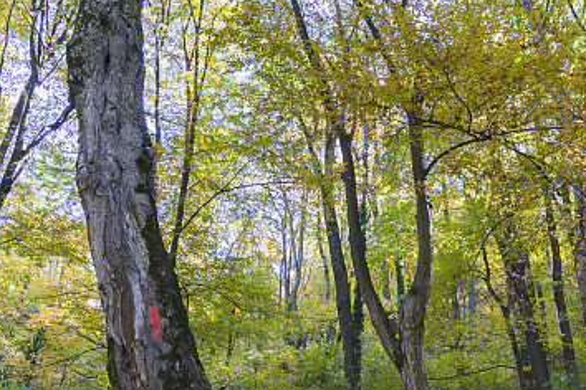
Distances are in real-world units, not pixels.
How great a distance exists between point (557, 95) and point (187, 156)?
6.01 meters

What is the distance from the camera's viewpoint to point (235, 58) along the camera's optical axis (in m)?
10.5

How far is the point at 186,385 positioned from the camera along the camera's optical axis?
3888 millimetres

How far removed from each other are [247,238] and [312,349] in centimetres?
367

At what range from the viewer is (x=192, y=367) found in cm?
400

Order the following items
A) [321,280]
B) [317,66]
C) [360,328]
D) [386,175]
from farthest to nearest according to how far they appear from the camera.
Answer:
[321,280]
[360,328]
[386,175]
[317,66]

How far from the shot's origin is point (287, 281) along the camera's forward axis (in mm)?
27841

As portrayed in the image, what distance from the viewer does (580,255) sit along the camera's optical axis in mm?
10630

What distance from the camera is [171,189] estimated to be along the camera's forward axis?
400 inches

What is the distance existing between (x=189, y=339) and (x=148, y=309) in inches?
15.9

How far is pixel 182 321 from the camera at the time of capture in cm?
416

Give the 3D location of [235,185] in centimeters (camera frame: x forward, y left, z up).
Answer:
(1029, 102, 9)

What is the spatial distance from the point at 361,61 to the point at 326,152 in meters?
4.49

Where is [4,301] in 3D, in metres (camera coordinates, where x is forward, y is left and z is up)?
(14.64, 7.67, -2.96)

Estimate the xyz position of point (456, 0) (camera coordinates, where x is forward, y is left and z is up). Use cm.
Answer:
(726, -212, 242)

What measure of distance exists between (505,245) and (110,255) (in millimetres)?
9444

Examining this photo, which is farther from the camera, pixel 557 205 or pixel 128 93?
pixel 557 205

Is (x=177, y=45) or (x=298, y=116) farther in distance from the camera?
(x=177, y=45)

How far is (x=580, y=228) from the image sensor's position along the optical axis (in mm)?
10618

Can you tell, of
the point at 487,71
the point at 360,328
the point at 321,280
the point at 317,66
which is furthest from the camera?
the point at 321,280

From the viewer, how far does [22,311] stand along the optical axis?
1525 centimetres

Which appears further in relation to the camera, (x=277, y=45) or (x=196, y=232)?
(x=196, y=232)

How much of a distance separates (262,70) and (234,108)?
239 cm
